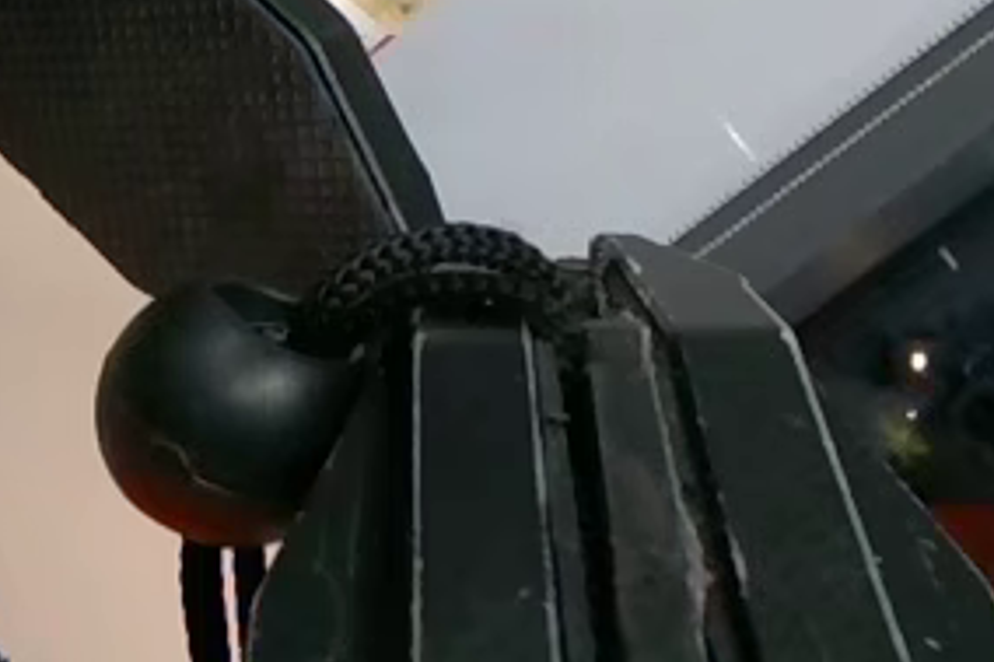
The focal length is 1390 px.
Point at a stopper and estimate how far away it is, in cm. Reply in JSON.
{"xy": [204, 415], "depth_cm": 8.0}
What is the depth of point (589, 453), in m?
0.07
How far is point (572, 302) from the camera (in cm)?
8.6
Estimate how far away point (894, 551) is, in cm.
6.5
